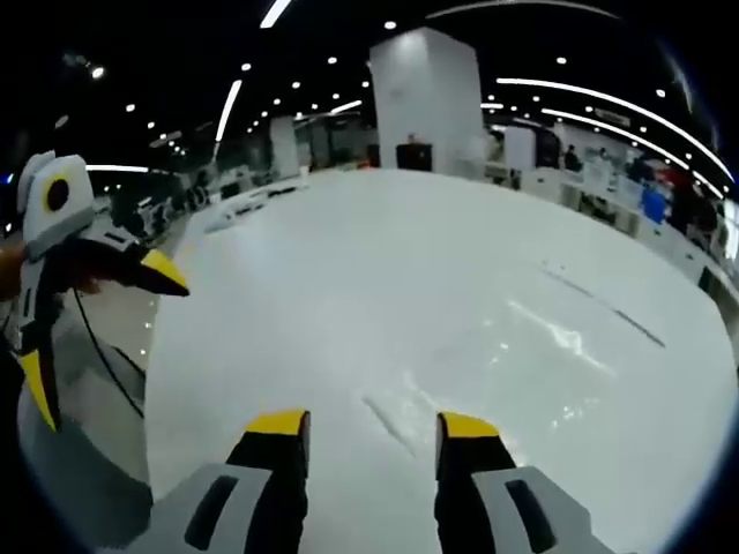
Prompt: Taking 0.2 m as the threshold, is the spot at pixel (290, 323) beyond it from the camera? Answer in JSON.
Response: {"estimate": true}

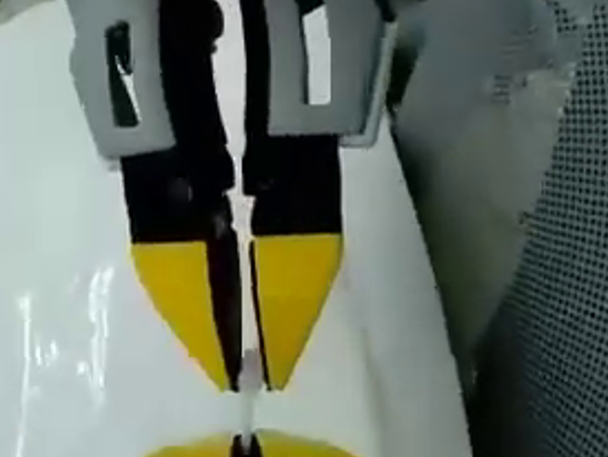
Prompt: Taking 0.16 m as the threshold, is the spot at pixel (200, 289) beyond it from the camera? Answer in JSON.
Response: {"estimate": false}

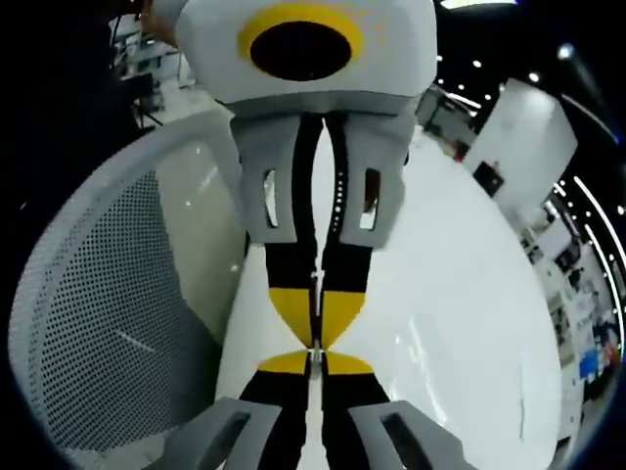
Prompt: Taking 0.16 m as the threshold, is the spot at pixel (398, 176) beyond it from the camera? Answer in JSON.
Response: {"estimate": false}

